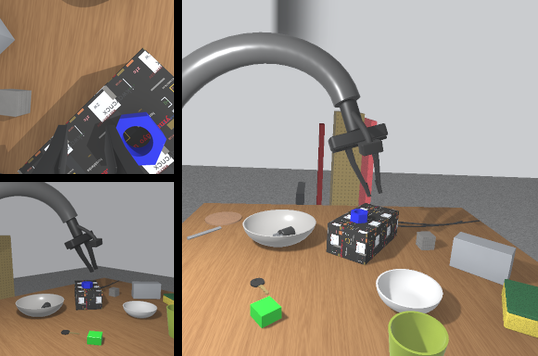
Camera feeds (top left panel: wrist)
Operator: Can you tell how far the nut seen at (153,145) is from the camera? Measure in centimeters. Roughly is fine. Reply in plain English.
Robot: Judging by eye, the nut seen at (153,145) is 14cm from the camera.
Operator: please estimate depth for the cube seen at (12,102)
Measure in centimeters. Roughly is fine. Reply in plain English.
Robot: The image puts the cube seen at (12,102) at a depth of 24cm.
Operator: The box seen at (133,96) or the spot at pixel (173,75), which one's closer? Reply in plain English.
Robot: Comparing the spot at pixel (173,75) with the box seen at (133,96), the nearer to the camera is the box seen at (133,96).
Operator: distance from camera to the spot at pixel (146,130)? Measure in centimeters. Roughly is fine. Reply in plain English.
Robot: The camera sees the spot at pixel (146,130) at a depth of 16cm.
